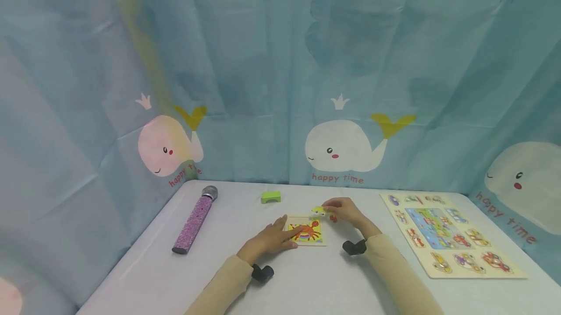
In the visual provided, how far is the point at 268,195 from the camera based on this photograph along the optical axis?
66.8 centimetres

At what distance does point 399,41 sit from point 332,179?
477 millimetres

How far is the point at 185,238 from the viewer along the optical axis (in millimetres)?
507

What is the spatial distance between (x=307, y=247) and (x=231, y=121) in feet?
1.480

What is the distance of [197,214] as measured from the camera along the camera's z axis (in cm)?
57.2

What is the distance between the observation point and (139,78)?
0.522m

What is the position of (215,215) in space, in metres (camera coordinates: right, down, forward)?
(-0.211, 0.190, 0.605)

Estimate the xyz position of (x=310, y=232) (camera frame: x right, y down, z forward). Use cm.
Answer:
(6.7, 23.0, 56.3)

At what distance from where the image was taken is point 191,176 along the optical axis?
784 mm

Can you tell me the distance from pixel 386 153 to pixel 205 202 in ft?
1.933

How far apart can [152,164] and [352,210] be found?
0.582 m

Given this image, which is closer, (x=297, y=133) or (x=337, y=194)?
(x=297, y=133)

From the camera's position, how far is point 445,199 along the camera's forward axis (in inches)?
27.44

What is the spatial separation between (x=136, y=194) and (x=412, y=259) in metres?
0.720

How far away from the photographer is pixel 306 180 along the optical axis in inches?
29.42

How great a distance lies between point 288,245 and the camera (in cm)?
51.3

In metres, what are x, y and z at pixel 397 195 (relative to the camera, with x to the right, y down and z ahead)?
(0.385, 0.144, 0.702)

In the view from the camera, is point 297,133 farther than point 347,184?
No

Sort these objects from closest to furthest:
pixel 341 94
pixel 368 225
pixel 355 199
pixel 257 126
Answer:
pixel 368 225
pixel 341 94
pixel 257 126
pixel 355 199

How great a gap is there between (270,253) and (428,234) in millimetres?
435

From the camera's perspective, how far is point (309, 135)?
63.8 cm

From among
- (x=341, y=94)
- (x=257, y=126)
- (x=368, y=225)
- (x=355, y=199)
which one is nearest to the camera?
(x=368, y=225)

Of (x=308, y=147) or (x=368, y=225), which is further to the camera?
(x=308, y=147)
